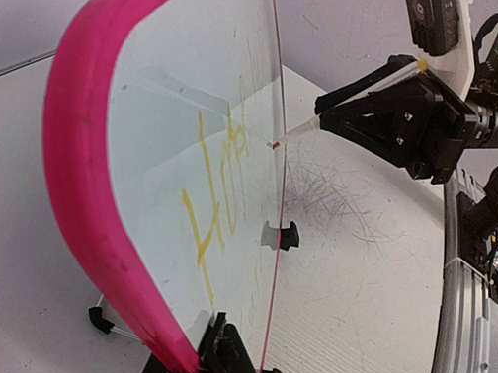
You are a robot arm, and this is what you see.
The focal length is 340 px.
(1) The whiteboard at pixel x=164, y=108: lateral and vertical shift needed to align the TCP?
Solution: 0.007 metres left; 0.071 metres up
